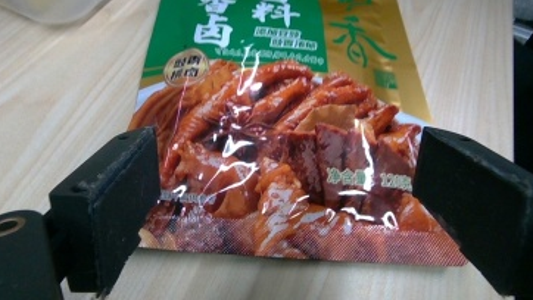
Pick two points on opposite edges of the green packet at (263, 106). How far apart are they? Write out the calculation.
Physical span ≈ 15.7 cm
Edge pixels: (137, 106), (426, 106)
Apparent span = 426 - 137 = 289 px
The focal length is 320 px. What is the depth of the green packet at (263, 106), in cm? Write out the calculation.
Distance = focal length × physical span / apparent span = 320 × 15.7 / 289 = 17.4 cm
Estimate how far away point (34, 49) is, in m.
0.183
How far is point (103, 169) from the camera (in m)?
0.070
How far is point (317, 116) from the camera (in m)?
0.160
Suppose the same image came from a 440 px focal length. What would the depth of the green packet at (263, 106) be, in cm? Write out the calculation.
Distance = focal length × physical span / apparent span = 440 × 15.7 / 289 = 23.9 cm
